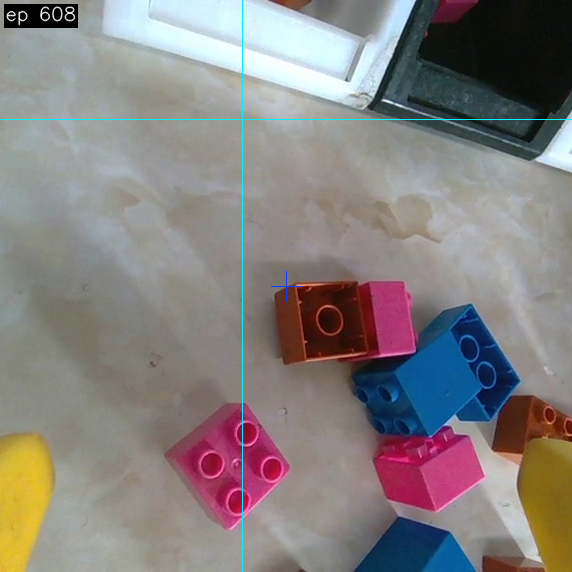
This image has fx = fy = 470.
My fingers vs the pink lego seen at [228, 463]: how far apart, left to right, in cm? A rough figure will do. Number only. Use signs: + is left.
+2
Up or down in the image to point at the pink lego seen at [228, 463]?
down
